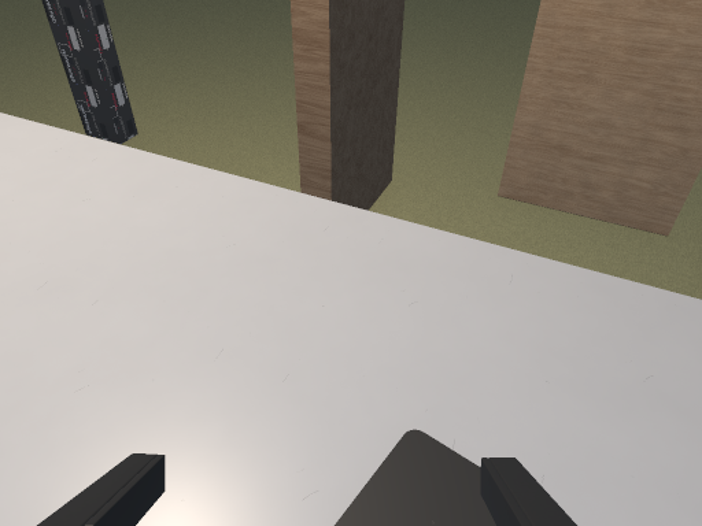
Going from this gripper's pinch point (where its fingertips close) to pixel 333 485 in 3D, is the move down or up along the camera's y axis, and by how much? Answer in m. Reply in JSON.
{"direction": "down", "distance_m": 0.084}

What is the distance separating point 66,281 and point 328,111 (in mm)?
835

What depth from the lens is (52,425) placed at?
0.359 metres

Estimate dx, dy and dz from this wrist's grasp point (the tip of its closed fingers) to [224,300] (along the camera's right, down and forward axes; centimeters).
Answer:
(-10.1, -2.1, 32.0)

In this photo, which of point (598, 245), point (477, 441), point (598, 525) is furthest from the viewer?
point (598, 245)

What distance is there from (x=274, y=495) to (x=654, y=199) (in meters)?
1.534

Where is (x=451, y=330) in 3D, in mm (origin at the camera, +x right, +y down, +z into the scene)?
(82, 55, 431)

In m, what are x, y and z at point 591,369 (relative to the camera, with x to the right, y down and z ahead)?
(0.182, 0.080, 0.402)

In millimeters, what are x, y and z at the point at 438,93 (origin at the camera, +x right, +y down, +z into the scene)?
(387, -753, 2368)

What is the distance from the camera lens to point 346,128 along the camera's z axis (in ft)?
4.277

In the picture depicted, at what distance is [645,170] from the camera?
1.481m

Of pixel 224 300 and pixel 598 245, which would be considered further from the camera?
pixel 598 245

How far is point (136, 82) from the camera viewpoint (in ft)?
7.940

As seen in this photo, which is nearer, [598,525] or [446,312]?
[598,525]

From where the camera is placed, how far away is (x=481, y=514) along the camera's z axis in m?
0.315

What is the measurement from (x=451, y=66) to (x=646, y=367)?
2.485 metres

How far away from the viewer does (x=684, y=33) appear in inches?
49.67

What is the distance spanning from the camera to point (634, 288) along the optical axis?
0.473 metres

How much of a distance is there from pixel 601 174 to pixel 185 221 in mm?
1353

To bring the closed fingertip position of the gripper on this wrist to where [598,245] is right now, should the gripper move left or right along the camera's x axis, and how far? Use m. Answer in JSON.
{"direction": "right", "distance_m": 0.717}

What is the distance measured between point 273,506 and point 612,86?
1434mm

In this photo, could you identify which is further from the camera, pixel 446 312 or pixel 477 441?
pixel 446 312

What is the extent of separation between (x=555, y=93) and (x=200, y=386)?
54.53 inches

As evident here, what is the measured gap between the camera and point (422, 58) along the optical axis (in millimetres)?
2724

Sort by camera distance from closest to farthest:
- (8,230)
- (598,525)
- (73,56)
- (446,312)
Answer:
(598,525) < (446,312) < (8,230) < (73,56)

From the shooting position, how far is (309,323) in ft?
1.426

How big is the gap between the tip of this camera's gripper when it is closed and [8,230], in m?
0.520
